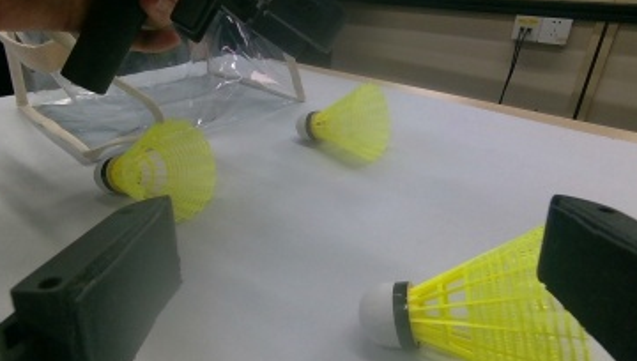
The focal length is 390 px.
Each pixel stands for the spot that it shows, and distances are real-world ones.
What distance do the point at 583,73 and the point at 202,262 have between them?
145.1 centimetres

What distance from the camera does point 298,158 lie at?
1.077 ft

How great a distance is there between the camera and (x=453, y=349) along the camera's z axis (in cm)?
14.3

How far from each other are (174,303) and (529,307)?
0.15 m

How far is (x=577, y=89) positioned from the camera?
50.12 inches

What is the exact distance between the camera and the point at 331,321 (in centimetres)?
17.8

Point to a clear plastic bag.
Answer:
(168, 85)

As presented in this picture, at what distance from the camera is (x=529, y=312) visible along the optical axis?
0.12 metres

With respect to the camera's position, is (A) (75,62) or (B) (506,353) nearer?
(B) (506,353)

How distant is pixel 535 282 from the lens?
125 millimetres

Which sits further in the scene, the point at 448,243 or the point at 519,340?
the point at 448,243

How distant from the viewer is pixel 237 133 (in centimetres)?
37.8

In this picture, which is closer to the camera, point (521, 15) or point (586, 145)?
point (586, 145)

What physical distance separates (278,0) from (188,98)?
315 millimetres

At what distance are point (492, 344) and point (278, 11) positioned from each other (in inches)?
6.97

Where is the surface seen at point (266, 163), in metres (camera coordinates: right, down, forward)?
(-0.043, -0.014, 0.320)

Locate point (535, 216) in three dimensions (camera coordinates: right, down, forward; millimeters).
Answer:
(143, 24, 251)

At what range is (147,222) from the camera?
7.7 cm
